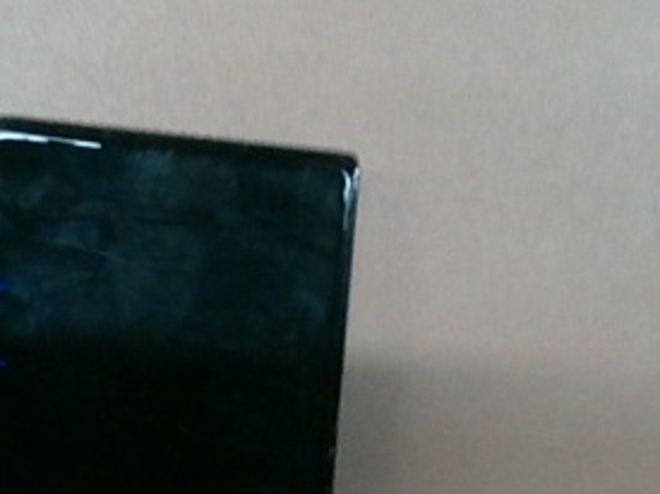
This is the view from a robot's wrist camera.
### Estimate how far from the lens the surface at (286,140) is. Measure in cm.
about 17.8 centimetres

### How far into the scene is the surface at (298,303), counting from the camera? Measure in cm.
about 14.0 centimetres

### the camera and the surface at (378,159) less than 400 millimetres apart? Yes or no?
yes

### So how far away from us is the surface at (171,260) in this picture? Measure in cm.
about 13.4 centimetres

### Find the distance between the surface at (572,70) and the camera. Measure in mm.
about 199 millimetres

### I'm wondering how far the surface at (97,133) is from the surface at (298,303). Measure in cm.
about 3.9 centimetres

